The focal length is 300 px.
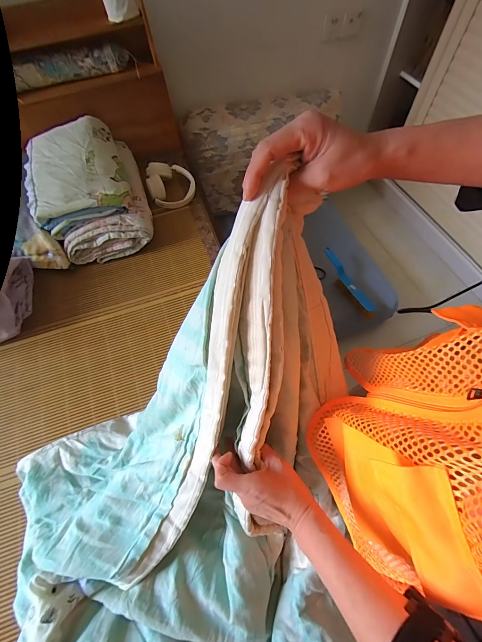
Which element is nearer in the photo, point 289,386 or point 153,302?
point 289,386

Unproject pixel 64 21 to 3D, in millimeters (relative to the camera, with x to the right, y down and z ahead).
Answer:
(-531, -901, 890)

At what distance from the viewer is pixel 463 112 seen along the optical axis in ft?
3.992

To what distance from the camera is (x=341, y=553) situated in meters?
0.311

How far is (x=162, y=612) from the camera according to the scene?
1.549ft

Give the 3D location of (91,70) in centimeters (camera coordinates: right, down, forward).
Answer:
(-47.0, -78.8, 93.0)

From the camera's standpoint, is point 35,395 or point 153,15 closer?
point 35,395

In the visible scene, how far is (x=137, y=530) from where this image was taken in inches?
19.23

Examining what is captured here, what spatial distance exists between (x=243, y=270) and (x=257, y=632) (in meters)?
0.577

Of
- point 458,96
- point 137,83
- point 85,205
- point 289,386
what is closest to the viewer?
point 289,386

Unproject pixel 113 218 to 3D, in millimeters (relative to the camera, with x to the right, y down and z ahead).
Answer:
(-380, -305, 884)

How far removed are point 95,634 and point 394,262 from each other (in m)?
1.554

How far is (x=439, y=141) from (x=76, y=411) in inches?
33.49

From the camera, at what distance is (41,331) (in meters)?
0.821

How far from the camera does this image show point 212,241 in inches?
38.40

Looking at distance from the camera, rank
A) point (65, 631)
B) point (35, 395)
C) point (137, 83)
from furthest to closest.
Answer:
point (137, 83)
point (35, 395)
point (65, 631)

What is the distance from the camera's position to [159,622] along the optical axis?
0.465 meters

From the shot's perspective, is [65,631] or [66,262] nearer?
[65,631]

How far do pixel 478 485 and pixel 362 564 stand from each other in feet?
0.548

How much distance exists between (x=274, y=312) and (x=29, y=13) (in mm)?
1254

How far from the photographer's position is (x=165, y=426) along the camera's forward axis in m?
0.515

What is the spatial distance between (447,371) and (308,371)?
6.63 inches

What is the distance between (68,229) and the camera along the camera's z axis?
0.877 m
